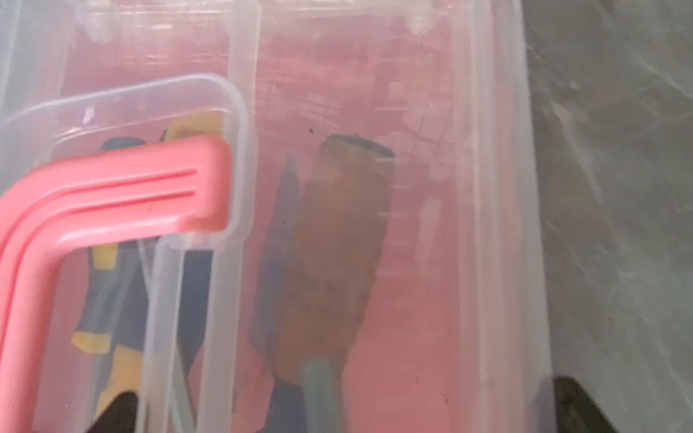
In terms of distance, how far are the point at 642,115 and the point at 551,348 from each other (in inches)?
3.97

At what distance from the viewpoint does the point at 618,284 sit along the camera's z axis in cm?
21.0

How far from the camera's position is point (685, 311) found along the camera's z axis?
0.205 meters

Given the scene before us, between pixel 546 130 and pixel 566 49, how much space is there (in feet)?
0.125

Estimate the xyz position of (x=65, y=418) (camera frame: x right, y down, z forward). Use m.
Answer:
(-0.059, 0.039, 0.110)

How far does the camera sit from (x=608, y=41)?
223 mm

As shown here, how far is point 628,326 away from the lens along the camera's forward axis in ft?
0.681

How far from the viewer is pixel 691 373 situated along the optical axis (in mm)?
202

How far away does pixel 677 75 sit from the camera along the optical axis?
0.217 meters

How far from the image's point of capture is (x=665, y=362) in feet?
0.670

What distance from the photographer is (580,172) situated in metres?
0.217

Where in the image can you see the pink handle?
(20, 313)

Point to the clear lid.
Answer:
(495, 128)

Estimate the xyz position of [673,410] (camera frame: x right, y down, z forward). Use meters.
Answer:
(0.120, 0.065, 0.202)

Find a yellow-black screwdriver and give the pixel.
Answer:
(112,313)
